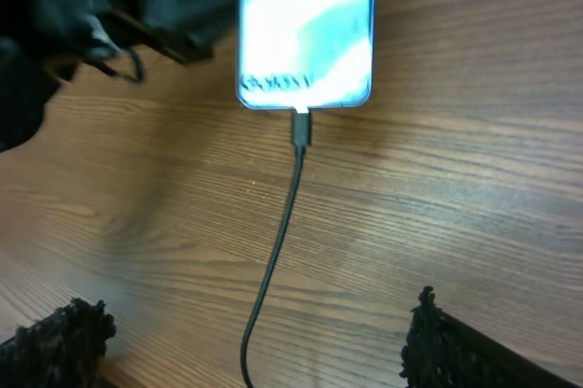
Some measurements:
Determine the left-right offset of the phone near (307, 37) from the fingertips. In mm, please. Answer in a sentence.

To line the gripper up with the phone near (307, 37), it needs to move 25 millimeters to the right.

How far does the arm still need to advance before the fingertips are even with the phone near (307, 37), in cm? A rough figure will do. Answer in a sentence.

The remaining forward travel before the fingers are even with the phone near (307, 37) is 14 centimeters.

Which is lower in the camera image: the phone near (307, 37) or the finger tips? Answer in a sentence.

The finger tips are lower in the camera image.

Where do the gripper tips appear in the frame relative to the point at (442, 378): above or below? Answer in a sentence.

In the frame, the gripper tips are above the point at (442, 378).

